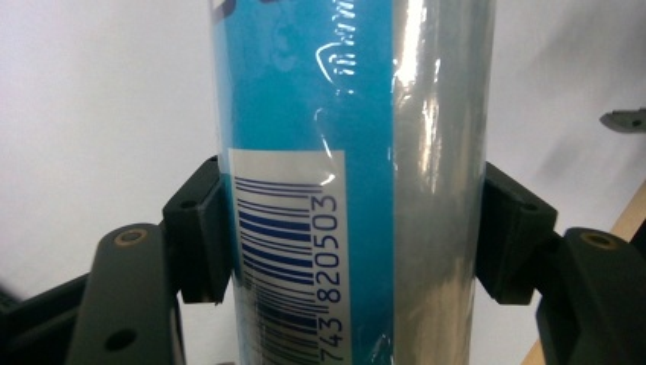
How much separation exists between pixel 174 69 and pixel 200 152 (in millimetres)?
51

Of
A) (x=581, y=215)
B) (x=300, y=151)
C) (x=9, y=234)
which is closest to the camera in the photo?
(x=300, y=151)

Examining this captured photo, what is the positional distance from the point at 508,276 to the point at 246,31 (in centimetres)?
8.2

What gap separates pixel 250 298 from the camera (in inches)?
3.20

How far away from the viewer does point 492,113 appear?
20.4cm

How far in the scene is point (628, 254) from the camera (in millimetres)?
66

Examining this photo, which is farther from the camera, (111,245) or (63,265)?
(63,265)

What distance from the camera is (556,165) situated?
20.8 cm

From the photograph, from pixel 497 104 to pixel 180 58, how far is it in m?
0.194

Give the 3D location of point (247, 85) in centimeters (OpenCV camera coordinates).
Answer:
(-1.5, -2.0, 6.8)

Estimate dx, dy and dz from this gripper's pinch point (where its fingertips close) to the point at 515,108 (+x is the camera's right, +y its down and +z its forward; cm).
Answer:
(11.1, -4.8, 9.4)

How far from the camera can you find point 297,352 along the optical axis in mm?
77

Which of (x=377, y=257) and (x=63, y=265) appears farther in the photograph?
(x=63, y=265)

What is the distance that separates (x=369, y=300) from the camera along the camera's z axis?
7.1 centimetres

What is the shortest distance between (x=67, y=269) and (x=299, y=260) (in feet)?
0.617

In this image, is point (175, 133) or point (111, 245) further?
point (175, 133)

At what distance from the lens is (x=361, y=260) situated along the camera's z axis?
69mm

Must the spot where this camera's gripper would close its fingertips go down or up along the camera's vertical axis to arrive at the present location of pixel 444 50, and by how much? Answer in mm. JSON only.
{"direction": "up", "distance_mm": 27}

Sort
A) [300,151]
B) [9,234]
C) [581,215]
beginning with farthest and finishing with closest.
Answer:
[581,215] → [9,234] → [300,151]

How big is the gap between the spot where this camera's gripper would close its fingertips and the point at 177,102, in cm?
13.4

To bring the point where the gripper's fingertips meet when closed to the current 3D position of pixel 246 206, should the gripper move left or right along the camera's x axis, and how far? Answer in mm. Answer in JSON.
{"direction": "left", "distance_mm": 27}

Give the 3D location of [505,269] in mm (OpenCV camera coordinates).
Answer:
(45, 21, 81)

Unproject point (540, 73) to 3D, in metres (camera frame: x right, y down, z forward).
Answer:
(0.137, -0.069, 0.207)

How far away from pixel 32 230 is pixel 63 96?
3.10 inches

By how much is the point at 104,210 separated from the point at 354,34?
191 mm

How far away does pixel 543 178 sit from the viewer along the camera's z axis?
8.17 inches

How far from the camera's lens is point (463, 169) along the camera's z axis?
0.231 feet
